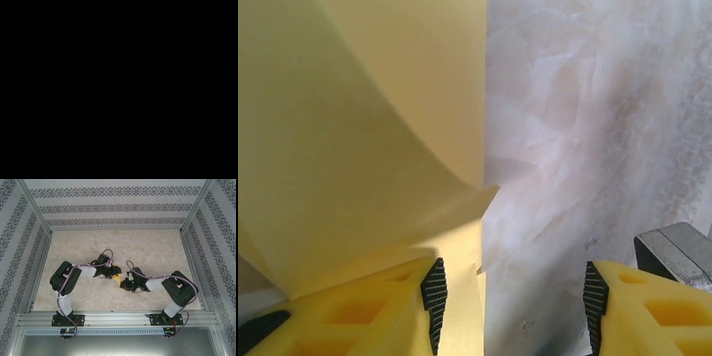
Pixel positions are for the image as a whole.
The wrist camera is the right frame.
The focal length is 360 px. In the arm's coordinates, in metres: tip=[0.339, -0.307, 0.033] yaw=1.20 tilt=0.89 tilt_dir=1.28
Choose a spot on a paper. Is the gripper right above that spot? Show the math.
Paper: pixel (356, 108)
Where the gripper would land: (465, 247)
Error right in the image: about -0.026 m
Error up in the image: about 0.048 m
Image right, in the arm's axes = (cos(yaw), sin(yaw)) = (cos(1.20), sin(1.20)) = (0.362, 0.932)
Image up, in the arm's axes = (-sin(yaw), cos(yaw)) = (-0.932, 0.362)
Move = error right * image right + error up * image up = -0.026 * (0.362, 0.932) + 0.048 * (-0.932, 0.362) = (-0.054, -0.007) m
Target = tip + move = (0.339, -0.307) + (-0.054, -0.007) = (0.285, -0.314) m
Length of the move = sqrt((-0.054)^2 + (-0.007)^2) = 0.054 m
Lined up (within 0.02 m)? 0.054 >= 0.02, so no
